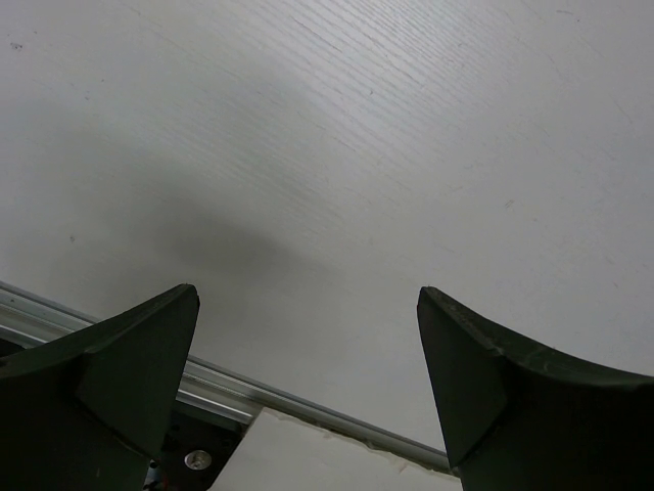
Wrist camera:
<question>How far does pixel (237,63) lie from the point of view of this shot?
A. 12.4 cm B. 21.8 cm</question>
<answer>B</answer>
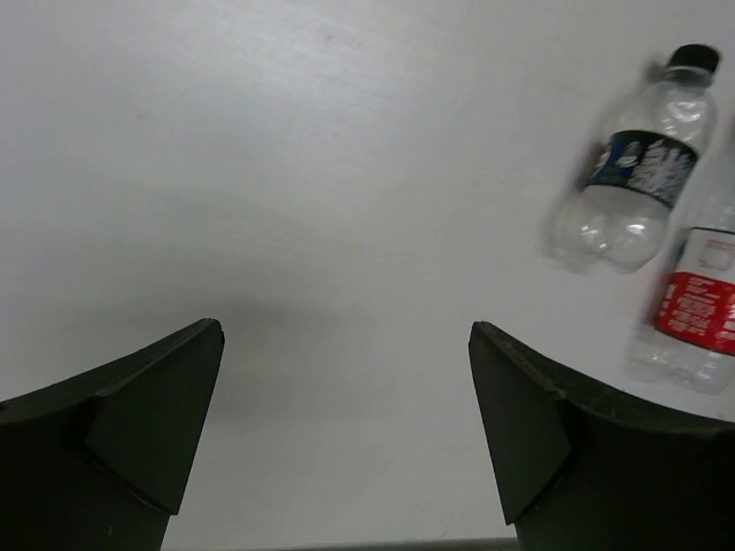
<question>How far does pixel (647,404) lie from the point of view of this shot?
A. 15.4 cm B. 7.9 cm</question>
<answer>B</answer>
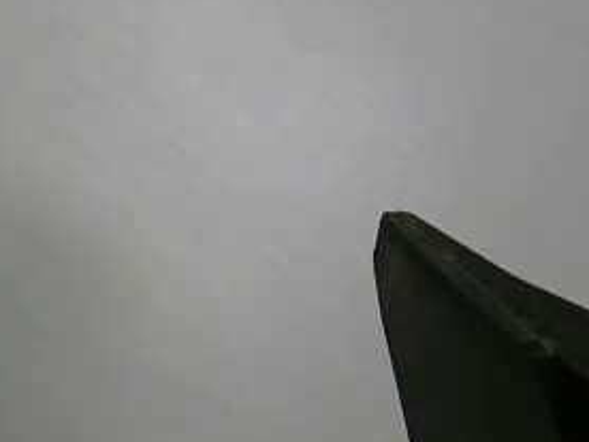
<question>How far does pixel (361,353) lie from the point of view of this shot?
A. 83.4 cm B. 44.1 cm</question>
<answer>B</answer>
